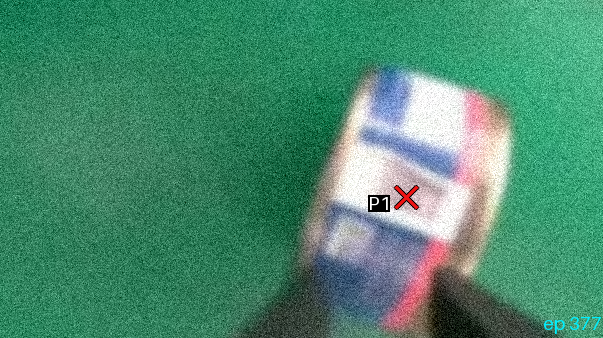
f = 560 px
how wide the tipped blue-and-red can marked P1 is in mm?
It measures about 39 millimetres.
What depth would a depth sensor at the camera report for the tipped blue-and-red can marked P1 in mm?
Somewhere near 119 millimetres.
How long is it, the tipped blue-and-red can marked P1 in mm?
60 millimetres or so.
